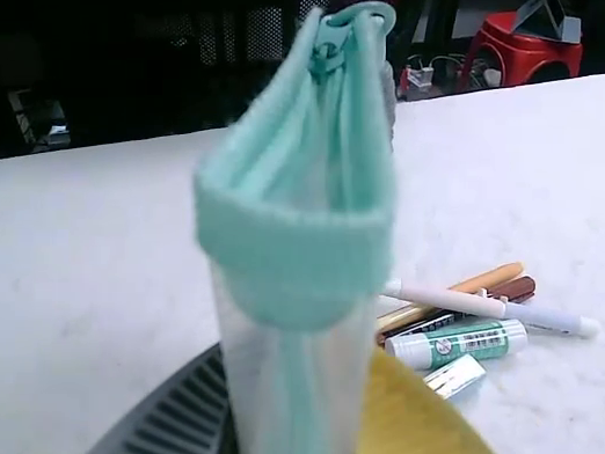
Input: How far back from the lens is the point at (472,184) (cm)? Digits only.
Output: 43.4
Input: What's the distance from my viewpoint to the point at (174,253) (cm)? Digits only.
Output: 36.3
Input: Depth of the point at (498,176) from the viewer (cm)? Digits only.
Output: 44.3
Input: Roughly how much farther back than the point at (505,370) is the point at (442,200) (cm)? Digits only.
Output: 11.7
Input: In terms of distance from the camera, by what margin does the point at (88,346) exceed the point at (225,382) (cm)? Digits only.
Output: 19.9
